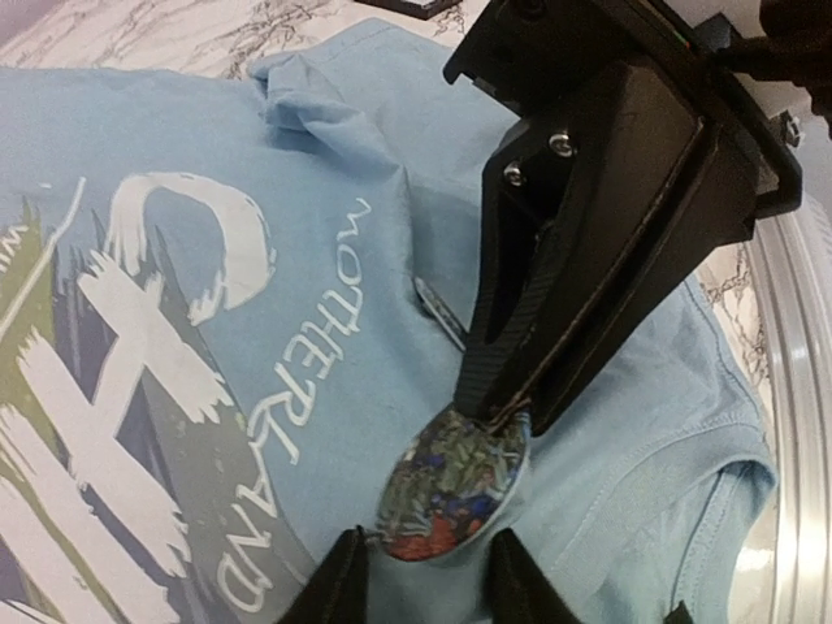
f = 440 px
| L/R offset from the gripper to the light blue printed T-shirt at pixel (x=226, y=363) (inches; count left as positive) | 2.7 |
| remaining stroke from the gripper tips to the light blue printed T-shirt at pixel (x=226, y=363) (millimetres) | 59 |
